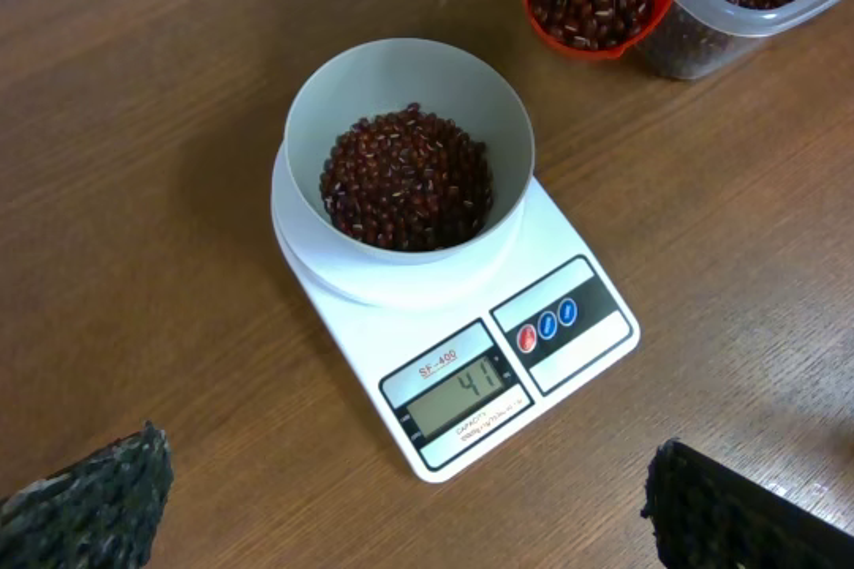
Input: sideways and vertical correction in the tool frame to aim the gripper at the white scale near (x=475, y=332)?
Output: 32 millimetres to the right, 76 millimetres down
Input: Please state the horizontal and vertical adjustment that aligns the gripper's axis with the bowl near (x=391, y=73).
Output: 14 millimetres to the left, 53 millimetres up
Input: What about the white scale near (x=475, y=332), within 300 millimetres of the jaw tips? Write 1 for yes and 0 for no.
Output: 1
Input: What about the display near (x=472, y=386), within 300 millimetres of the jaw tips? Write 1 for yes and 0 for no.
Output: 1
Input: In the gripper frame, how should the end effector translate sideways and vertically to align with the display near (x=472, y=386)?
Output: 30 millimetres to the right, 99 millimetres down
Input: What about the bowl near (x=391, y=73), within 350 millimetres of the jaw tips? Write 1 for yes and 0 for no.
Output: 1
